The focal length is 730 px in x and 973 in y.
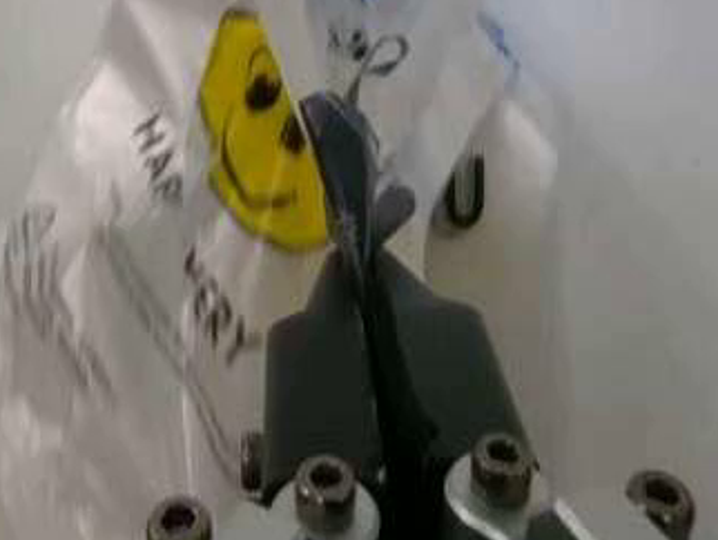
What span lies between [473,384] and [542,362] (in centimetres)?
34.7

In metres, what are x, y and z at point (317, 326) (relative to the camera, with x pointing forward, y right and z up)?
(0.122, -0.007, -0.007)

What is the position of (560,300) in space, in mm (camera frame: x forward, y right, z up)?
(468, 125, -14)

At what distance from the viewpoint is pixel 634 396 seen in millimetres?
473

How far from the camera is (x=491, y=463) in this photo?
9.2 cm

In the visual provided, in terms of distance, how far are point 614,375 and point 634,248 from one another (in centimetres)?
6.1

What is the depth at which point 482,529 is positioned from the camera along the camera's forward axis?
0.291 ft

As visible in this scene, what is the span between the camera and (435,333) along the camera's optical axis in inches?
4.72

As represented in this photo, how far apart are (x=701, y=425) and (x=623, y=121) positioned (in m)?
0.148

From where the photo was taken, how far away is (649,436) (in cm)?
47.3

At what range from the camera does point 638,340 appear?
18.48 inches

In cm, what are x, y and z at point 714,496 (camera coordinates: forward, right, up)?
(46.7, 21.8, -10.5)

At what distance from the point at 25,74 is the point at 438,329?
21.24 inches

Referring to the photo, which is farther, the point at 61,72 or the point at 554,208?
the point at 61,72

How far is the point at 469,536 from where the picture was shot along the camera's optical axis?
0.090m

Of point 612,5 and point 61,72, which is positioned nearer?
point 612,5

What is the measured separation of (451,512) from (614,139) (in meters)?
0.406

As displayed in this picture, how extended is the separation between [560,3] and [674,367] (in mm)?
183

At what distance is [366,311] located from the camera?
5.06 inches

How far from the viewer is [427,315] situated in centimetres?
12.3
